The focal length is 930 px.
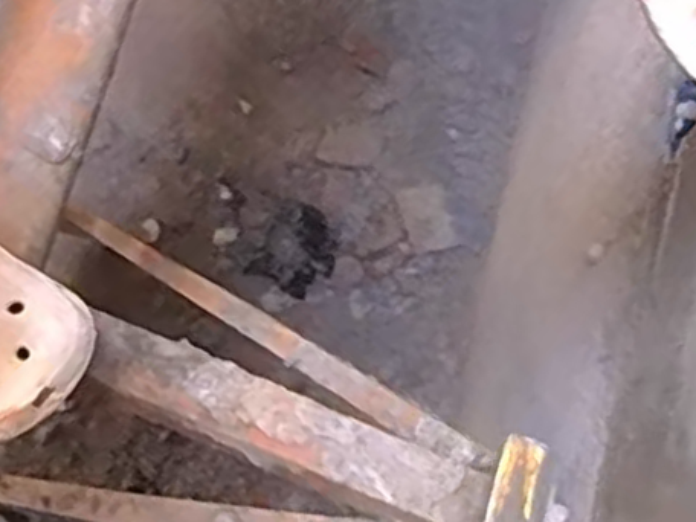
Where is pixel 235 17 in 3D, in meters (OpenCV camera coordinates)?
(-0.260, -0.565, 2.169)

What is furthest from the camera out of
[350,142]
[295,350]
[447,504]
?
[350,142]

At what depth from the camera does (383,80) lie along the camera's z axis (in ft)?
7.023

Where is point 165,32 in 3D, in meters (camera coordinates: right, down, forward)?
(-0.414, -0.519, 2.130)

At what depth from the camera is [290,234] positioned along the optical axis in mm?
2024

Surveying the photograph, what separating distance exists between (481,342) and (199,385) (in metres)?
1.394

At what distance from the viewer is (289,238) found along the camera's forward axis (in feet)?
6.640

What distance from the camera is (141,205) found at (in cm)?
203.5

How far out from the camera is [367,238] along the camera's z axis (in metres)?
2.025

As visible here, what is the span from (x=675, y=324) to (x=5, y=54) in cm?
38.8

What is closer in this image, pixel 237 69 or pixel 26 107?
pixel 26 107

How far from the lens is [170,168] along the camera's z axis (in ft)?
6.783

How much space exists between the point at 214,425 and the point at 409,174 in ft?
5.113

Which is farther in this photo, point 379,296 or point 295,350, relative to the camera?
point 379,296

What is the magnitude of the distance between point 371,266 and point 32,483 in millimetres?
1127

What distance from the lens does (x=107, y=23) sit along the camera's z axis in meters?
0.561

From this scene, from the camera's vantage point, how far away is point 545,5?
2067 millimetres

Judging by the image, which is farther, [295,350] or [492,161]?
[492,161]

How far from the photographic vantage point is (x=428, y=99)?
2122 mm

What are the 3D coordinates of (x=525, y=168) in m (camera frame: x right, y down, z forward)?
(0.391, -0.203, 2.034)

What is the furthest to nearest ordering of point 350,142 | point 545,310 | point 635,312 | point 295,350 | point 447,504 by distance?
point 350,142
point 545,310
point 295,350
point 447,504
point 635,312

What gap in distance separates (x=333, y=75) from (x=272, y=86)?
0.469 ft

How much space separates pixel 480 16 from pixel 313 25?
38.7cm
